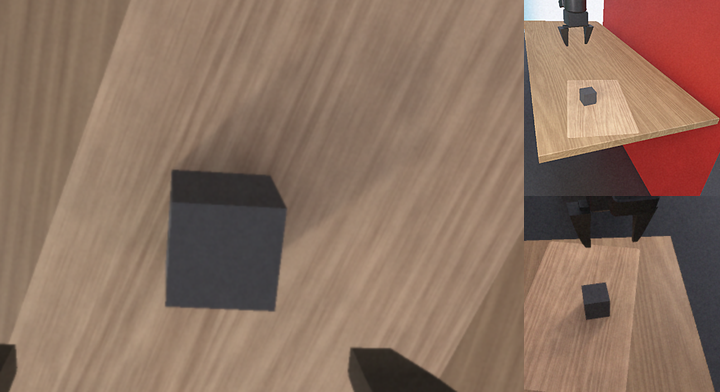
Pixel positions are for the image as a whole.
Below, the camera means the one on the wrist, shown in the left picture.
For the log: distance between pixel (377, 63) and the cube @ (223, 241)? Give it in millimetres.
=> Roughly 116 mm
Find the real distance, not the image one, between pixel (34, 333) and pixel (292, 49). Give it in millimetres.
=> Roughly 198 mm
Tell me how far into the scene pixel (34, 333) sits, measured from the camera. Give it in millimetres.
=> Roughly 349 mm
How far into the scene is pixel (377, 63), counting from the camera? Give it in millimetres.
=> Roughly 327 mm
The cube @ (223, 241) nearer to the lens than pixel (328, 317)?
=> Yes
